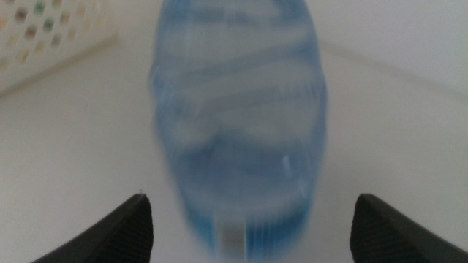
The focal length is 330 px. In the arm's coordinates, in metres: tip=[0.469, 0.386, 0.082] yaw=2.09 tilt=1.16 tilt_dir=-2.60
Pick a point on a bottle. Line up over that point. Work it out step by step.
Bottle: at (260, 183)
Going straight down, the gripper lands: below the picture
Error right in the picture ≈ 0.009 m
Error up in the picture ≈ 0.073 m
Picture right, in the arm's axes = (cos(yaw), sin(yaw)) = (cos(2.09), sin(2.09)) = (-0.496, 0.868)
Picture up, in the arm's axes = (-sin(yaw), cos(yaw)) = (-0.868, -0.496)
Move = error right · picture right + error up · picture up = 0.009 · (-0.496, 0.868) + 0.073 · (-0.868, -0.496) = (-0.068, -0.028) m
Goal = tip + move = (0.469, 0.386) + (-0.068, -0.028) = (0.401, 0.358) m
Length of the move = √((-0.068)² + (-0.028)²) = 0.074 m
Already lined up (within 0.02 m)? 0.074 ≥ 0.02, so no
